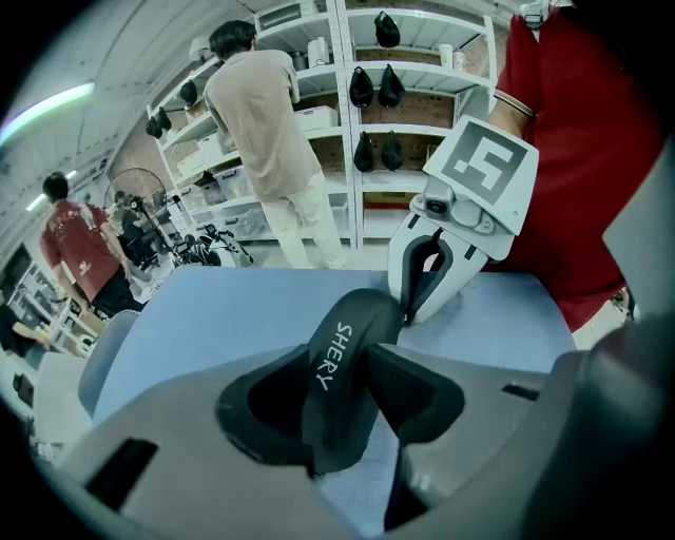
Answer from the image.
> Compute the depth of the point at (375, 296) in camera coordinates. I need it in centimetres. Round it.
13 cm
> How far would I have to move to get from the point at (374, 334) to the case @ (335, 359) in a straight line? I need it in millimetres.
33 mm
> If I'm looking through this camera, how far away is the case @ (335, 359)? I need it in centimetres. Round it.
10 cm
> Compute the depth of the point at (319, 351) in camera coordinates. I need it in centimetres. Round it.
10 cm
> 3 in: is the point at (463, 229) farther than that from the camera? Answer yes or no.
Yes
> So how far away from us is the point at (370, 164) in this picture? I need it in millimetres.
1039 mm
